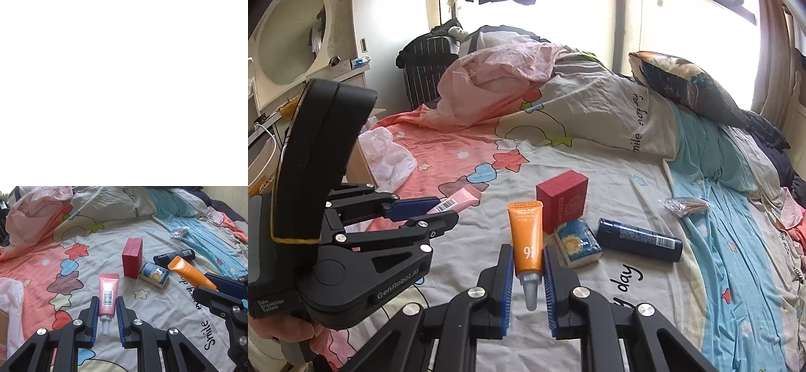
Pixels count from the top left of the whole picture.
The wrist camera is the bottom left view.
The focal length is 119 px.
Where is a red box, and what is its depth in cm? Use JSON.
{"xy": [132, 259], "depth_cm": 23.5}
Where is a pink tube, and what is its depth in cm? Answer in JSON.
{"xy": [108, 294], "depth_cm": 12.0}
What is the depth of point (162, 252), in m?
0.321
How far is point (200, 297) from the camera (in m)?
0.080
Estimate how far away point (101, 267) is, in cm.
30.7
